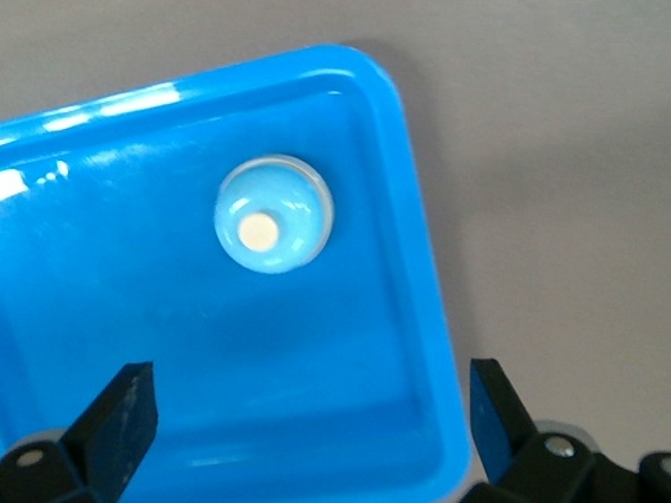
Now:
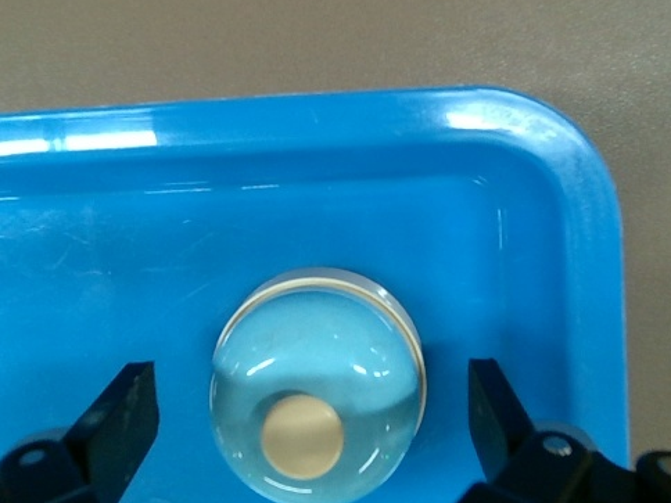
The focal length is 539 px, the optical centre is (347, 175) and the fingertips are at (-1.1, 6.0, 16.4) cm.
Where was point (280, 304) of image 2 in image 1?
[245, 175]
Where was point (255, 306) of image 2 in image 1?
[233, 177]
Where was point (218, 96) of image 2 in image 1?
[195, 69]
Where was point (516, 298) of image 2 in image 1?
[367, 156]
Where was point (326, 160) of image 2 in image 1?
[253, 96]
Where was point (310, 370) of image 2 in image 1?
[261, 204]
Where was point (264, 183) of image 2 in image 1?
[228, 113]
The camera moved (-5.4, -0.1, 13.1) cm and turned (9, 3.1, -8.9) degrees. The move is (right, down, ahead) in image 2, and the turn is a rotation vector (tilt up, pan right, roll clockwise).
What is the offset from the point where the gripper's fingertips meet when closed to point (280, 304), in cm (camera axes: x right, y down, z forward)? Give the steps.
Match in image 1: (245, 175)
Lens distortion: small
With the camera's turn undone = (245, 175) rotated by (-9, -3.1, 8.9) degrees = (208, 242)
Disparity in x = 208 - 280 = -72 px
Pixels from centre = 208 - 347 = -139 px
Depth = (focal length * move right - pixels from centre * move ahead) / disparity = (539 * (-5.4) - (-139) * 13.1) / (-72) = (-2910.6 - (-1820.9)) / (-72) = -1089.7 / (-72) = 15.1 cm
Right of the camera = (x - centre x) * depth / focal length = (280 - 347) * 15.1 / 539 = -1.9 cm
Down from the camera = (y - centre y) * depth / focal length = (304 - 175) * 15.1 / 539 = 3.6 cm
From the fingertips = (right, down, depth) - fingertips = (-1.9, 3.6, 15.1) - (-1.1, 6.0, 16.4) = (-0.8, -2.4, -1.3) cm
Between the fingers? no
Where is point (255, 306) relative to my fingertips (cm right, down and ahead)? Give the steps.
Match in image 1: (233, 177)
Lens distortion: small
With the camera's turn undone = (233, 177) rotated by (-9, -3.1, 8.9) degrees = (195, 242)
Disparity in y = 242 - 306 = -64 px
Pixels from centre = 242 - 175 = 67 px
Depth = (focal length * move down - pixels from centre * move ahead) / disparity = (539 * (-0.1) - 67 * 13.1) / (-64) = (-53.9 - 877.7) / (-64) = -931.6 / (-64) = 14.6 cm
Right of the camera = (x - centre x) * depth / focal length = (255 - 347) * 14.6 / 539 = -2.5 cm
Down from the camera = (y - centre y) * depth / focal length = (306 - 175) * 14.6 / 539 = 3.5 cm
From the fingertips = (right, down, depth) - fingertips = (-2.5, 3.5, 14.6) - (-1.1, 6.0, 16.4) = (-1.4, -2.5, -1.8) cm
Between the fingers? no
